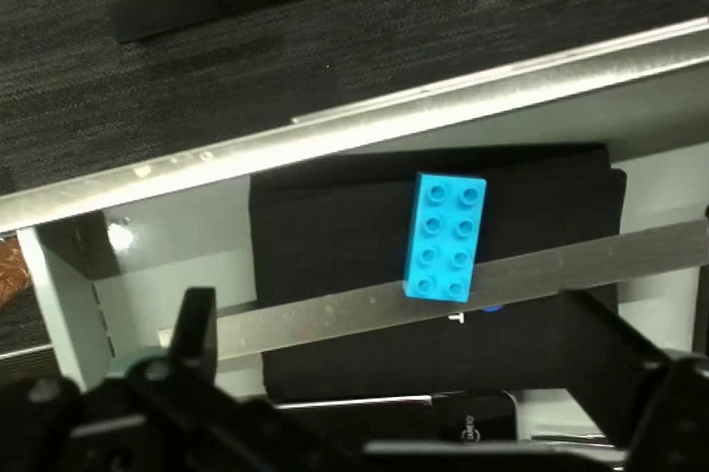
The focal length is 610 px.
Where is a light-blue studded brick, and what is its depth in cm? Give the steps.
Position in the image: (445, 238)
Opposite edges: (434, 300), (453, 175)
Size in pixels = √((453 - 434)² + (300 - 175)²) = 126 px
True size ≈ 6.6 cm
Distance = focal length · true size / size in pixels = 610 · 6.6 / 126 = 32.0 cm
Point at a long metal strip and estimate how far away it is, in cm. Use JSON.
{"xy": [589, 255], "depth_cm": 34.1}
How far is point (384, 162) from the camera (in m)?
0.36
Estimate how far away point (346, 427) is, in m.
0.39
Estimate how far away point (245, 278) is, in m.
0.40
